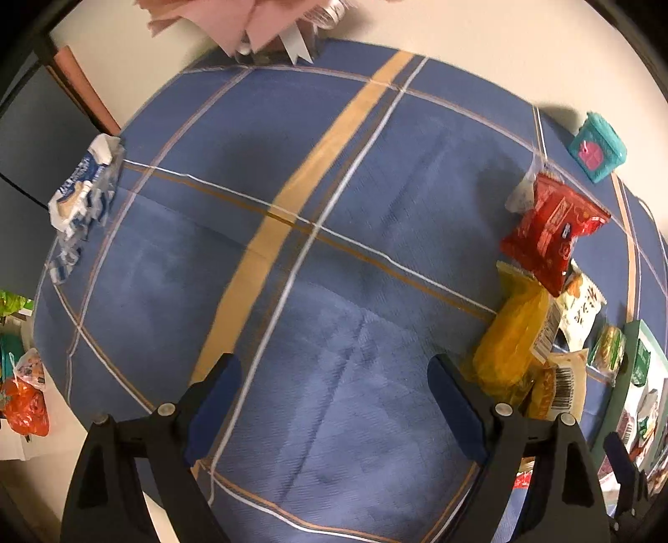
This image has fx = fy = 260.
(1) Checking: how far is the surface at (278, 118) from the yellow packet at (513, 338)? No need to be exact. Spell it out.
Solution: Two hundred ninety-nine millimetres
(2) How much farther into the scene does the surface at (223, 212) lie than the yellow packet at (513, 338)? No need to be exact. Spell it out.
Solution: Seventy-seven millimetres
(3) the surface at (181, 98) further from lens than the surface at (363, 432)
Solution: Yes
